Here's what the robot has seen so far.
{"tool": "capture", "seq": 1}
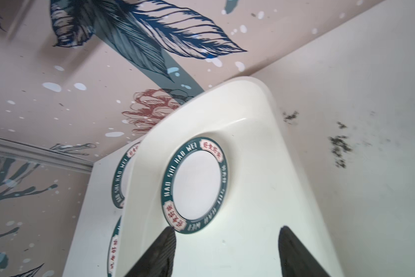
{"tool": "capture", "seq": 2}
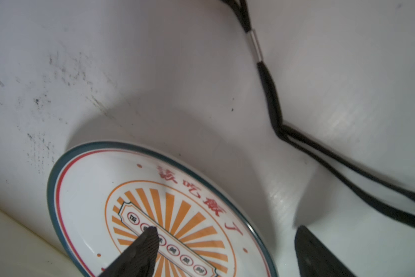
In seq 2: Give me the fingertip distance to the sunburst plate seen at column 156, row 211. I estimate 56mm.
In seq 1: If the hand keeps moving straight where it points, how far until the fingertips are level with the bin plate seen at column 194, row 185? 209mm more.
